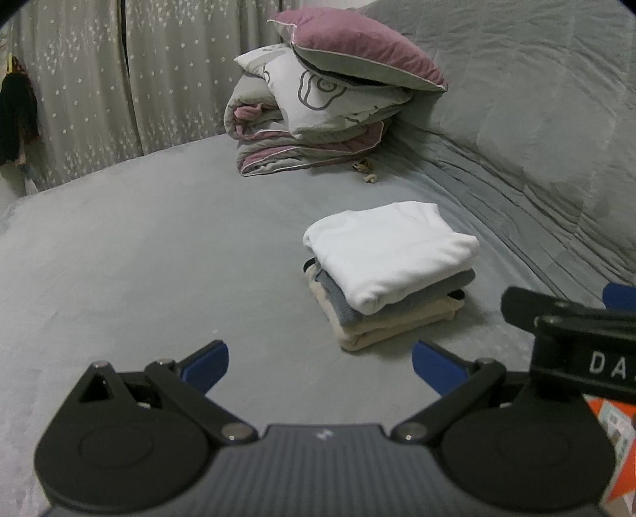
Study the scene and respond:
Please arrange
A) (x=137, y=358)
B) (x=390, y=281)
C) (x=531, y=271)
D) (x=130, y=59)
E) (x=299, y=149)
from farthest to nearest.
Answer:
(x=130, y=59) → (x=299, y=149) → (x=531, y=271) → (x=137, y=358) → (x=390, y=281)

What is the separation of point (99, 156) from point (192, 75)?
1.073 meters

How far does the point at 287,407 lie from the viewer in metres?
0.330

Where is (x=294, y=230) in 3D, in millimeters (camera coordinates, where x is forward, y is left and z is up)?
(613, 64, 91)

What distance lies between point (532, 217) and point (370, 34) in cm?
54.9

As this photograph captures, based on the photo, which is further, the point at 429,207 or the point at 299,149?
the point at 299,149

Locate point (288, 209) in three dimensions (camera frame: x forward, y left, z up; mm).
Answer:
(685, 87, 152)

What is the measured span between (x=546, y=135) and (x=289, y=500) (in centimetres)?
61.9

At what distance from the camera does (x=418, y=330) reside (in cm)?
40.9

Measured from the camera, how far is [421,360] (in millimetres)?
135

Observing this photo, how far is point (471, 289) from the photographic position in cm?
45.6

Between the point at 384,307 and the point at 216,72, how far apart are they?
243.7cm

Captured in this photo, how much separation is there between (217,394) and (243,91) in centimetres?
85.0

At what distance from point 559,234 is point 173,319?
700 millimetres

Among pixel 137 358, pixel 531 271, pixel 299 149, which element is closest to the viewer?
pixel 137 358

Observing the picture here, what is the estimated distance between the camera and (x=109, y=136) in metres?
1.794

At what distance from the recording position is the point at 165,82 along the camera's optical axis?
5.687 feet

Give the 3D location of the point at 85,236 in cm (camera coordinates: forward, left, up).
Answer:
(64.3, 70.1, 10.9)

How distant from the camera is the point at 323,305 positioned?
0.429m

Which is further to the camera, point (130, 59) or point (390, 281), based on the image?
point (130, 59)

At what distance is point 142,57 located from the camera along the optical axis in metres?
1.509

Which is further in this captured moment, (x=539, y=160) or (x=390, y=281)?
(x=539, y=160)

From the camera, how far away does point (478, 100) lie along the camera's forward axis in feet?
1.746
